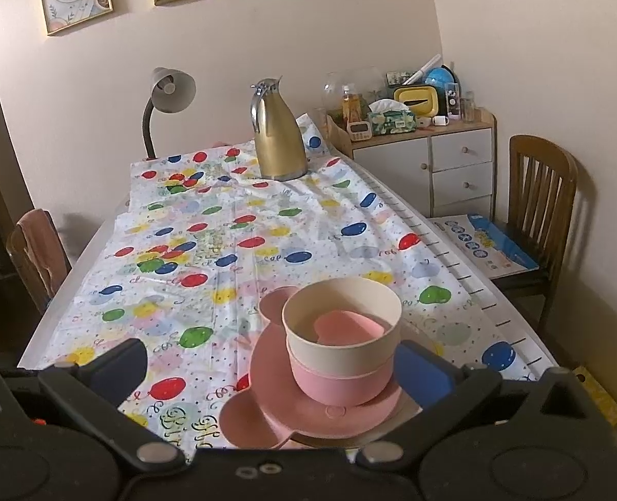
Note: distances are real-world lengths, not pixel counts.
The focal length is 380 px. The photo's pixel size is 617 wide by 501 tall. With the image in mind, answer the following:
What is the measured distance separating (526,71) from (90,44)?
1.561 m

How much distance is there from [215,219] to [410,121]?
77.9 cm

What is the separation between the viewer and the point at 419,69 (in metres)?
1.466

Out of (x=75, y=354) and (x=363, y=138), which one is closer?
(x=75, y=354)

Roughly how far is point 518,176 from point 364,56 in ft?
2.488

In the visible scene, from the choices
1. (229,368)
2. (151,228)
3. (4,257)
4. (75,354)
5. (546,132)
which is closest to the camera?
(229,368)

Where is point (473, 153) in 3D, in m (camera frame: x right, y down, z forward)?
(0.628, -0.361, 1.319)

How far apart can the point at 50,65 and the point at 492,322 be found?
1.620 m

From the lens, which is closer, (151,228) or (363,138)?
(151,228)

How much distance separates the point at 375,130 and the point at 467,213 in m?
0.507

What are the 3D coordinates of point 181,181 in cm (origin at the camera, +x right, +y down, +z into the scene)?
(-41.7, -22.8, 120.4)

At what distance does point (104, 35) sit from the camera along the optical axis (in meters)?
1.128

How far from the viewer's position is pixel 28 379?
2.76 inches

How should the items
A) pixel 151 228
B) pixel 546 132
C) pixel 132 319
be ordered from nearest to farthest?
pixel 132 319
pixel 151 228
pixel 546 132

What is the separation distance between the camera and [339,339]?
377 millimetres

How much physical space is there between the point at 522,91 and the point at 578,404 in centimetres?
134.6

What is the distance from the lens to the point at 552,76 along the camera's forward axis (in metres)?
0.914

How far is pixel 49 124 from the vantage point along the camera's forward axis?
1.214m

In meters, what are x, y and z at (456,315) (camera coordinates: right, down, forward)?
(0.199, 0.086, 0.482)

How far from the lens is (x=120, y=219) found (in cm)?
97.6

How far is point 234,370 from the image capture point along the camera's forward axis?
1.492ft

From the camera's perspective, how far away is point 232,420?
322 mm
